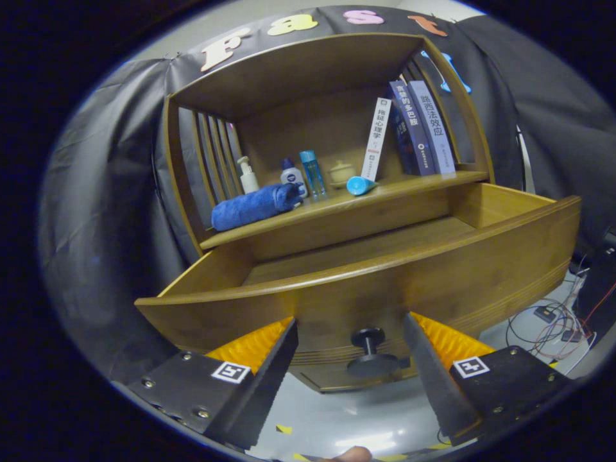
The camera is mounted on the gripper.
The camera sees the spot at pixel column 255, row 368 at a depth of 7.8 cm.
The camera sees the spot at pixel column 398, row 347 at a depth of 14.0 cm.
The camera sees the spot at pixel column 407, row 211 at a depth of 40.0 cm.
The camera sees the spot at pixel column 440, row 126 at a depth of 30.2 cm.
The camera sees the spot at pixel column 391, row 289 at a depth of 12.2 cm.
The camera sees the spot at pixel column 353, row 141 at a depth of 57.7 cm.
